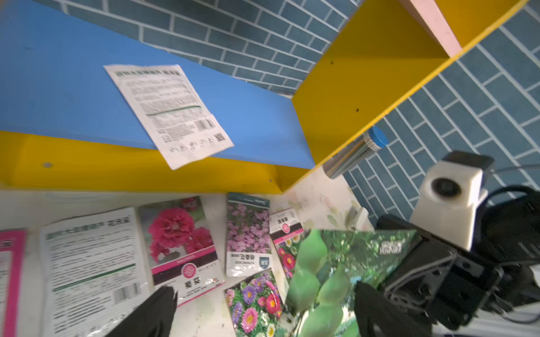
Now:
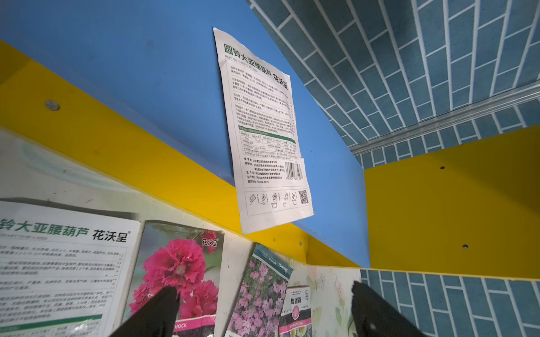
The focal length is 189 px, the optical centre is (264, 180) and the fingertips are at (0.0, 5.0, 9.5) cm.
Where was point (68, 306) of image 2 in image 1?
[113, 263]
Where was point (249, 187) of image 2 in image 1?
[167, 144]
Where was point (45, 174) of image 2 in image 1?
[66, 203]
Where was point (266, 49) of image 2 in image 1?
[150, 57]
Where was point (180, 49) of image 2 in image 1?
[88, 89]
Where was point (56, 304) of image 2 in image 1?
[106, 264]
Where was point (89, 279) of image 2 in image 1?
[118, 247]
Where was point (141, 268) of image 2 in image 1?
[148, 233]
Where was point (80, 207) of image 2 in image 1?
[93, 213]
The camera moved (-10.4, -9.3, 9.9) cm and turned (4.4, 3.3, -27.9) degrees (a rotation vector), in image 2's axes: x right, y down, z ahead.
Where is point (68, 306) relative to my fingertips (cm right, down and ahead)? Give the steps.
Match in image 1: (113, 263)
Lens distortion: small
Without the rotation = (113, 263) rotated by (-4.4, -3.3, 27.9) degrees = (64, 195)
Shift in y = 195 − 306 = -111 px
Pixels from centre = 195 − 180 = 15 px
Depth = (focal length × move down − pixels from centre × move ahead) ÷ shift = (189 × (-9.3) − 15 × 9.9) ÷ (-111) = (-1757.7 − 148.5) ÷ (-111) = -1906.2 ÷ (-111) = 17.2 cm
Right of the camera ≈ -17.9 cm
Down from the camera ≈ 10.7 cm
From the fingertips = (right, down, depth) − fingertips = (-17.9, 10.7, 17.2) − (0.0, 5.0, 9.5) = (-17.9, 5.7, 7.7) cm
Between the fingers? no
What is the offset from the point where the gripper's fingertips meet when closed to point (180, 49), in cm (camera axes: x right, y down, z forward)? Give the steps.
Match in image 1: (88, 89)
Lens distortion: small, but non-square pixels can throw off triangulation
Depth ≈ 14.1 cm
Right of the camera ≈ -6.2 cm
Down from the camera ≈ -9.2 cm
From the fingertips = (right, down, depth) − fingertips = (-6.2, -9.2, 14.1) − (0.0, 5.0, 9.5) = (-6.2, -14.2, 4.6) cm
Between the fingers? no
